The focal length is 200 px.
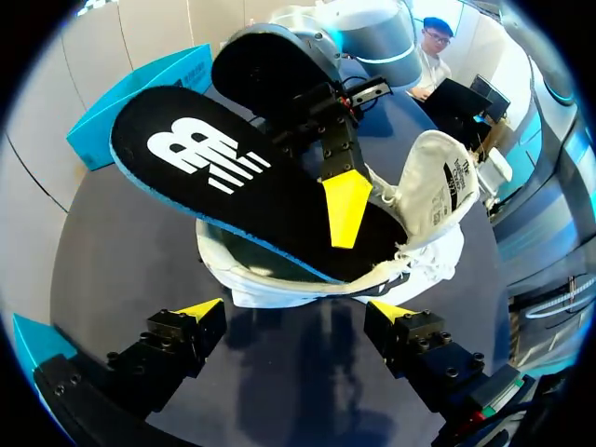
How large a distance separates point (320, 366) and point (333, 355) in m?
0.02

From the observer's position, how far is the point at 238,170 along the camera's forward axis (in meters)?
0.08

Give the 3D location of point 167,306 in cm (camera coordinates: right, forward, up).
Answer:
(-15.3, 18.3, -9.4)

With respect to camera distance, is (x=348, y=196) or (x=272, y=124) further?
(x=272, y=124)

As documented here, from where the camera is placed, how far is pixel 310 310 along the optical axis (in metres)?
0.20

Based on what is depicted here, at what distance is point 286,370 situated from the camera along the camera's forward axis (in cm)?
16.5

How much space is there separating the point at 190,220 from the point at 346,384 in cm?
27.7

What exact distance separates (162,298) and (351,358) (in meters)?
0.23

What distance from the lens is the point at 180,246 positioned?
219mm

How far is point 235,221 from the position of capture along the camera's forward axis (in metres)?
0.07

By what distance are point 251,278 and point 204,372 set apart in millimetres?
150

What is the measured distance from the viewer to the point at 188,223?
234 millimetres

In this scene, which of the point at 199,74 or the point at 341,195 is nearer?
the point at 341,195

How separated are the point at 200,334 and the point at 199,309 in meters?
0.02

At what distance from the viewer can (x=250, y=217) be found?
0.08 metres

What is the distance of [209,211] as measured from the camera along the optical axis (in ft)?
0.22

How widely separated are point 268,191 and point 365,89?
9.4 cm

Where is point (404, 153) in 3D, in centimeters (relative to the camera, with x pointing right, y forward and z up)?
(20.8, 31.8, 14.3)

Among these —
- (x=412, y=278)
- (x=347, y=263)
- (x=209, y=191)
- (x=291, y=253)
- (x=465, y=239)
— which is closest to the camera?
(x=209, y=191)

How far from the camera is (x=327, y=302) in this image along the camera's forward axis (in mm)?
200

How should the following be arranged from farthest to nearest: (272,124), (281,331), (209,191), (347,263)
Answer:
1. (281,331)
2. (272,124)
3. (347,263)
4. (209,191)

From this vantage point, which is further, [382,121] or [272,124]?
[382,121]

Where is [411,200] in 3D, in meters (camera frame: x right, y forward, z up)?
(0.091, 0.137, 0.022)
